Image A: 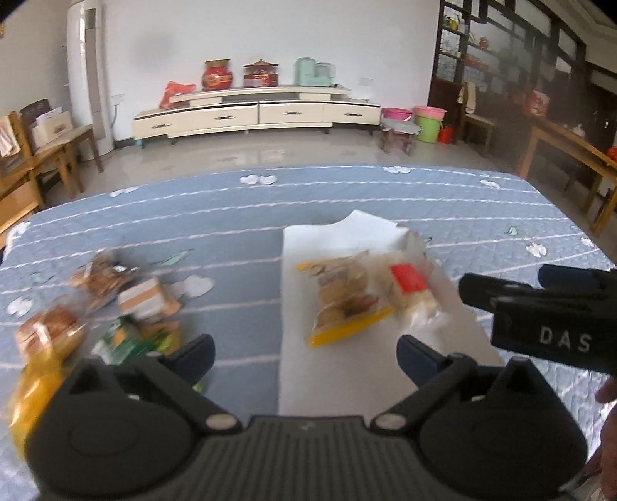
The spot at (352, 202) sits 47.3 cm from the camera.
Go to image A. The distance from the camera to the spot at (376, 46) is 210.3 cm.
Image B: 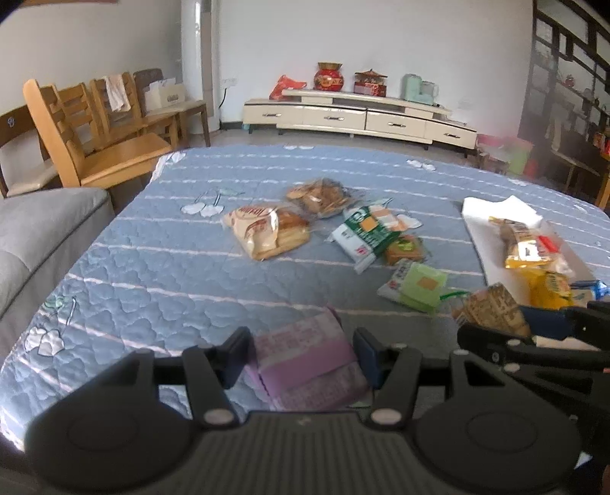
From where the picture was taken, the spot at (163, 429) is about 5.1 cm away.
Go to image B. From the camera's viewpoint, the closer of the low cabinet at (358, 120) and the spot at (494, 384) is the spot at (494, 384).
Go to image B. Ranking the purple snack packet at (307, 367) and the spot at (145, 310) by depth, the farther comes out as the spot at (145, 310).
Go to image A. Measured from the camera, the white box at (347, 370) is 24.5 cm away.
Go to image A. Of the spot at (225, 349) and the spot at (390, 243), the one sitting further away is the spot at (390, 243).
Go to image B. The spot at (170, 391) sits 18.7 cm from the camera.
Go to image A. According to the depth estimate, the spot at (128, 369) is 7.9 cm from the camera.
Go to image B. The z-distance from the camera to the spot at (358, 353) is 12.6 cm.
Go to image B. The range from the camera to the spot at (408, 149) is 237.6 cm.
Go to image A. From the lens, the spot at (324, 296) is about 25.8 cm away.
